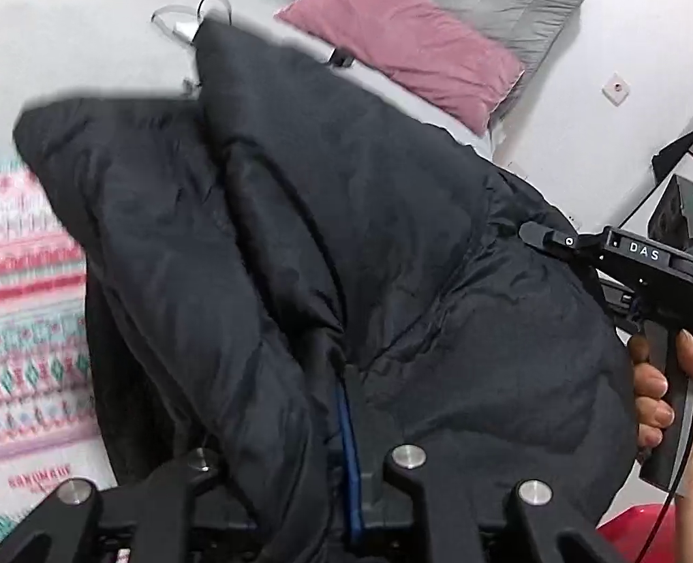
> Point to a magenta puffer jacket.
no magenta puffer jacket in view
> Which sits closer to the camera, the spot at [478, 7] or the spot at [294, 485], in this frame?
the spot at [294, 485]
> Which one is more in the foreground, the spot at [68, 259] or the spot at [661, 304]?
the spot at [661, 304]
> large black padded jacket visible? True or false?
true
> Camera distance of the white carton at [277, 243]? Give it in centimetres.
white carton not found
